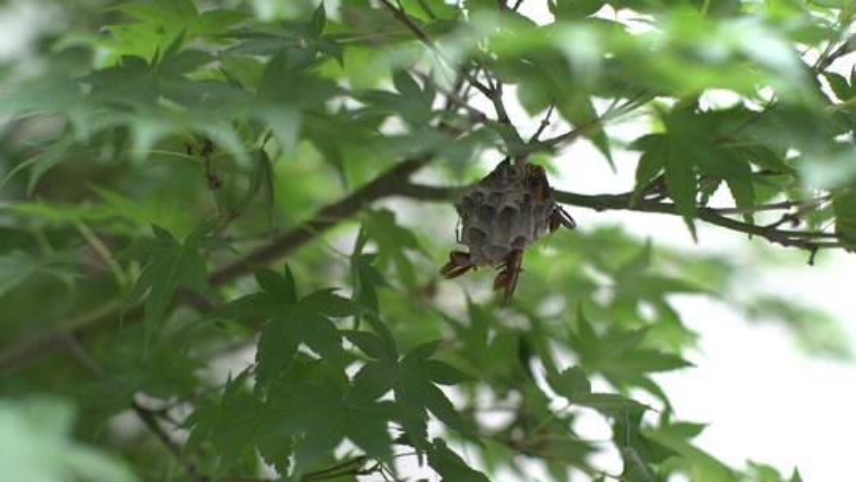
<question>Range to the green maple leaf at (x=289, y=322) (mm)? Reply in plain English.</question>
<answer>Maybe 701 mm.</answer>
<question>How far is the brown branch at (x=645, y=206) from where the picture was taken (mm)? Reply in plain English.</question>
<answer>Close to 704 mm.</answer>
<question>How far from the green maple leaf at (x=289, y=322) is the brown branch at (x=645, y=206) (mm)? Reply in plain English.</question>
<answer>~154 mm</answer>
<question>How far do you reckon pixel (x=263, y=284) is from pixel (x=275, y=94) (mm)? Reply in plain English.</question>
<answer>Straight line: 136 mm.</answer>
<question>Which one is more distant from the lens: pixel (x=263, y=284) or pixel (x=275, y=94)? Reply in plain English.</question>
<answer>My answer is pixel (x=263, y=284).</answer>
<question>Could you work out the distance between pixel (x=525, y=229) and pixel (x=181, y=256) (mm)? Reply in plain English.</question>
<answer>The distance is about 146 mm.</answer>
